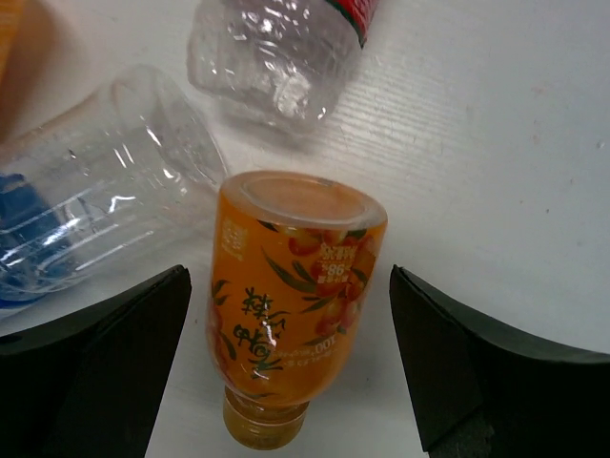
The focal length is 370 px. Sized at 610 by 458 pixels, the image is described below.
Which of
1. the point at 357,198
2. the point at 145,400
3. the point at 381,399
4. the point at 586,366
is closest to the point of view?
the point at 586,366

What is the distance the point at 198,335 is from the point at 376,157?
13.0 centimetres

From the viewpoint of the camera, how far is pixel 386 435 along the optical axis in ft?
0.67

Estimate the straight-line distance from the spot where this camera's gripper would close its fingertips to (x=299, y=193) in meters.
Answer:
0.03

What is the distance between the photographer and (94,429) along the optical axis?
0.08 meters

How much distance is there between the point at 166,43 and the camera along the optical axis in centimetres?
17.6

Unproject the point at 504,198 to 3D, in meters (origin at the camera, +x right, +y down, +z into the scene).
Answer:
(0.098, -0.018, 0.182)

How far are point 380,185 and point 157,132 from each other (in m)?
0.11

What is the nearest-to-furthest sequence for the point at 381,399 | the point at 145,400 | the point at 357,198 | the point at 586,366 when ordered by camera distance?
the point at 586,366 < the point at 145,400 < the point at 357,198 < the point at 381,399

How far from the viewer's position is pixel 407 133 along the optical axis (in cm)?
17.9

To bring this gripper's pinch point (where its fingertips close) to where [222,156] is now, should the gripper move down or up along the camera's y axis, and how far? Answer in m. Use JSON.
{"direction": "up", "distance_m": 0.055}

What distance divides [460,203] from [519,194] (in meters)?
0.03

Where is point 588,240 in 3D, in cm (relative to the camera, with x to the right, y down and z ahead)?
(14.1, 0.3, 18.4)

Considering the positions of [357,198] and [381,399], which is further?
[381,399]

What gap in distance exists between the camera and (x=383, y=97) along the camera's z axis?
0.18m

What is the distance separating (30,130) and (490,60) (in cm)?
22.6

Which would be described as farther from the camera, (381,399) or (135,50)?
(381,399)

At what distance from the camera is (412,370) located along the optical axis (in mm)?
117

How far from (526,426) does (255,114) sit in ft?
0.53

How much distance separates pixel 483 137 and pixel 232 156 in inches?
4.80

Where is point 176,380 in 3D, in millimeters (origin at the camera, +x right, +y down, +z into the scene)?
(-70, 79, 202)

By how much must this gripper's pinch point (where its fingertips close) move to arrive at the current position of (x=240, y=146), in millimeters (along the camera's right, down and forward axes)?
(-25, -60, 33)

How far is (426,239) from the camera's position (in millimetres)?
186

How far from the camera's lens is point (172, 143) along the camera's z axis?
0.600 feet

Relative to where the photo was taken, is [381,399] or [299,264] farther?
[381,399]

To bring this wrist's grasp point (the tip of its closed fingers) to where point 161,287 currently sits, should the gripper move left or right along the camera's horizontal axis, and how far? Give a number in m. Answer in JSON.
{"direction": "left", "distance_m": 0.040}

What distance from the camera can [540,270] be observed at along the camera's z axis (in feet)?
0.61
